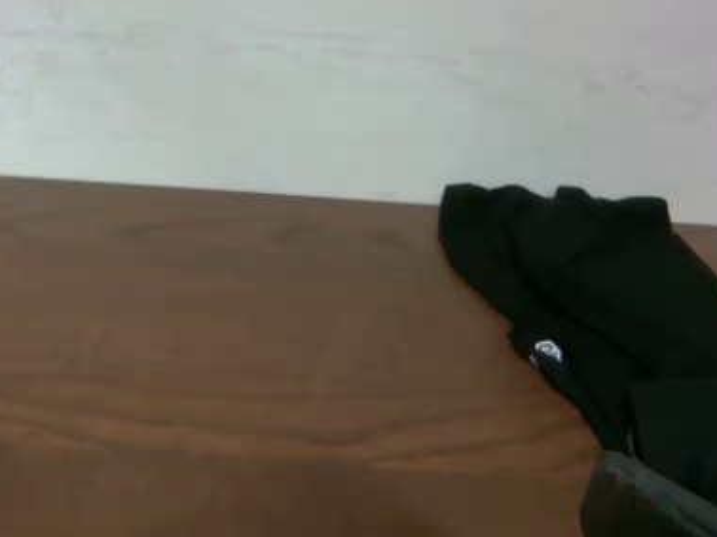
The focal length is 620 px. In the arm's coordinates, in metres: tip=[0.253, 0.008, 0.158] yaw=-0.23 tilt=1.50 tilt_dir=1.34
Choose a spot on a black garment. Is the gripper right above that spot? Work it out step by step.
Black garment: at (714, 389)
Going straight down, the gripper lands: below the image
Error right in the image ≈ 0.248 m
Error up in the image ≈ 0.206 m
Image right, in the arm's axes = (cos(yaw), sin(yaw)) = (cos(-0.23), sin(-0.23)) = (0.974, -0.228)
Image up, in the arm's axes = (-sin(yaw), cos(yaw)) = (0.228, 0.974)
Move = error right × image right + error up × image up = 0.248 × (0.974, -0.228) + 0.206 × (0.228, 0.974) = (0.289, 0.144) m
Goal = tip + move = (0.253, 0.008) + (0.289, 0.144) = (0.542, 0.152) m
Distance to move = √(0.289² + 0.144²) = 0.323 m
Lined up (within 0.02 m)? 0.323 ≥ 0.02, so no
